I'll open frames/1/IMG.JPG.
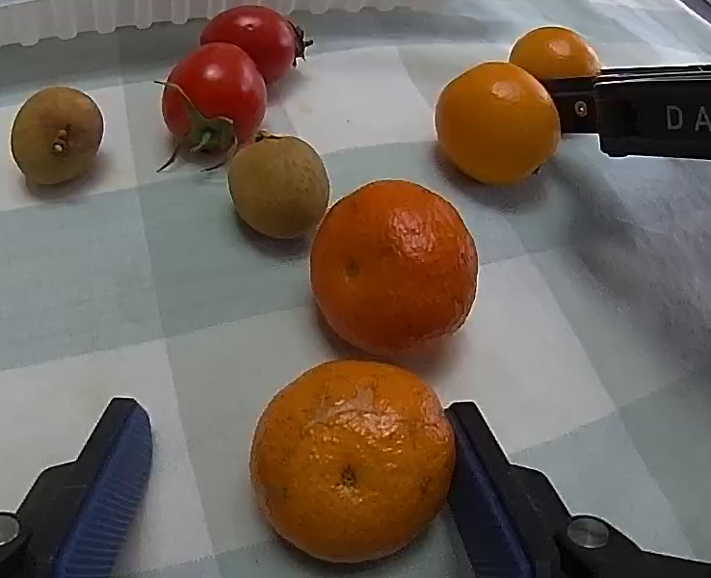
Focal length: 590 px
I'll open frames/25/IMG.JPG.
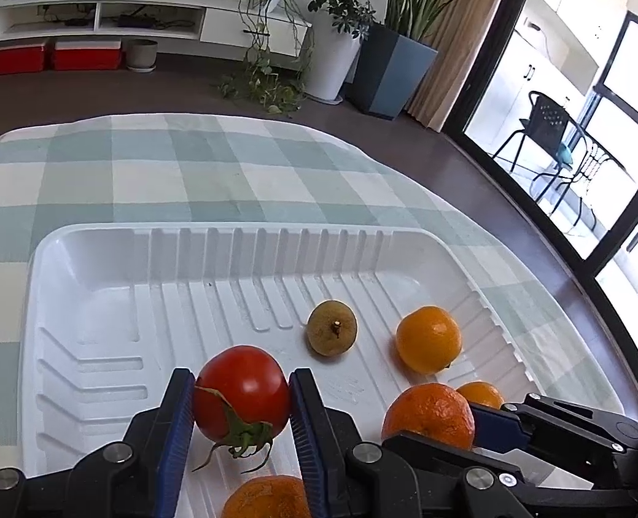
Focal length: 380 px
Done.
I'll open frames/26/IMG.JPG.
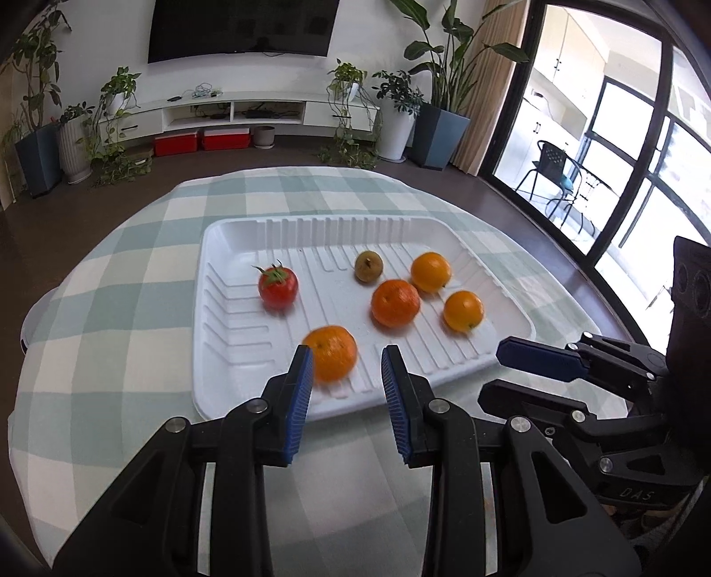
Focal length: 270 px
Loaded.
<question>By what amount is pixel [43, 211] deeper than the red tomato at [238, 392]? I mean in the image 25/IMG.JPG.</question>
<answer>9.7 centimetres</answer>
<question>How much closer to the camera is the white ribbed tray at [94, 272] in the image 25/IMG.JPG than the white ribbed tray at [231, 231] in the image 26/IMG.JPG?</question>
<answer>7.6 centimetres</answer>
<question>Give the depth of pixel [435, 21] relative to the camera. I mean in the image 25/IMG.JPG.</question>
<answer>223.6 centimetres</answer>
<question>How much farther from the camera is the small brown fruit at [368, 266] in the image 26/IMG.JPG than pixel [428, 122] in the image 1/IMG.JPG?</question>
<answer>4.8 centimetres</answer>
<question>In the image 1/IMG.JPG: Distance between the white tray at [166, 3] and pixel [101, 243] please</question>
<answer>10.4 centimetres</answer>
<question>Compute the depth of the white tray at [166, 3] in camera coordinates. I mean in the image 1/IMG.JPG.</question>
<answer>19.4 centimetres</answer>
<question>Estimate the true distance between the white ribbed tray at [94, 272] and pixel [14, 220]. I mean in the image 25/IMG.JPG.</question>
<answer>8.1 centimetres</answer>
